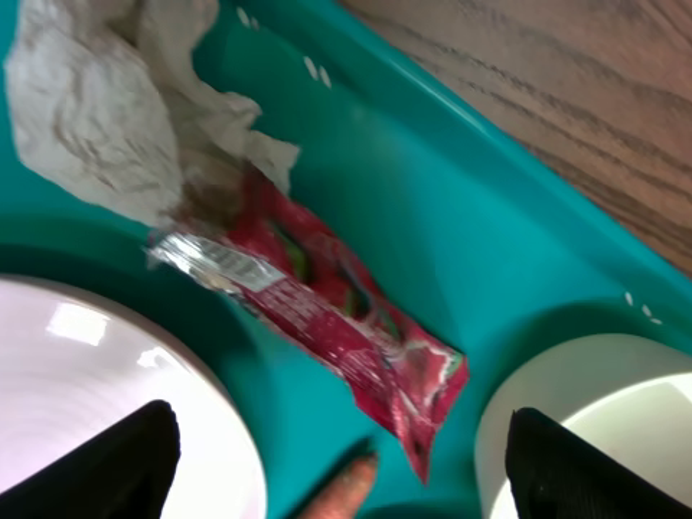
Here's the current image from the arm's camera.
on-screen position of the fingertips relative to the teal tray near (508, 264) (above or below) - below
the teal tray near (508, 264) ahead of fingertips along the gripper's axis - 8.9 cm
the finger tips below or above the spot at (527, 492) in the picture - above
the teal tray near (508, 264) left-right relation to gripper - right
